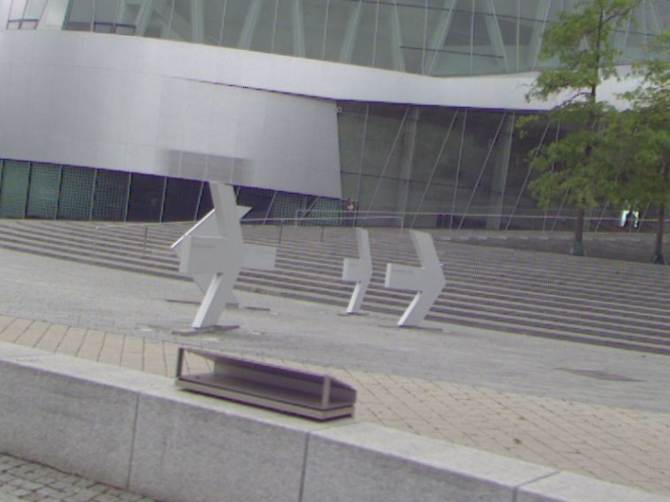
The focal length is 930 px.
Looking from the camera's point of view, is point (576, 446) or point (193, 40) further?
point (193, 40)

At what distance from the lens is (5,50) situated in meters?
57.5

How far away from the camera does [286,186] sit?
2212 inches

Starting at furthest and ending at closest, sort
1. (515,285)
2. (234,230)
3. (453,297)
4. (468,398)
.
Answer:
(515,285), (453,297), (234,230), (468,398)

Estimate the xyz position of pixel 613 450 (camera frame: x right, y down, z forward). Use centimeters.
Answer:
(213, 147, 717)

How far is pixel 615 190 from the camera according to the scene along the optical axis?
4225cm

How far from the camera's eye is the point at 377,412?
297 inches

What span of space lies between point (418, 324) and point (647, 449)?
10.3 meters

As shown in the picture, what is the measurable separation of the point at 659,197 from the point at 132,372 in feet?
111

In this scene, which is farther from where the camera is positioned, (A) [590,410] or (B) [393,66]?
(B) [393,66]

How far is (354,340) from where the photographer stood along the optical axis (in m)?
13.0

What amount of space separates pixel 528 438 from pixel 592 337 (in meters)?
13.9

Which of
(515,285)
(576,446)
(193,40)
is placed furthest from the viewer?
(193,40)

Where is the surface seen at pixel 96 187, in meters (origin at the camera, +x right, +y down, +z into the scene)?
(-14.13, -3.64, 55.07)

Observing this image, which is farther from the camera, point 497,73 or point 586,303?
point 497,73

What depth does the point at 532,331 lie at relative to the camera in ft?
68.0

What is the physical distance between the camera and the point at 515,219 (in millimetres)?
63854

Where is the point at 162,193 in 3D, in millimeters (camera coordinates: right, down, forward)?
(-10160, -3276, 54827)

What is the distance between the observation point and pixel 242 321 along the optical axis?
14107 millimetres

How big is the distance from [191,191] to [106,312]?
43.2 meters

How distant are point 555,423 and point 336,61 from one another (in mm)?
49641

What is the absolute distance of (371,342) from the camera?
13.0 metres

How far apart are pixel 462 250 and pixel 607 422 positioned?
28621mm
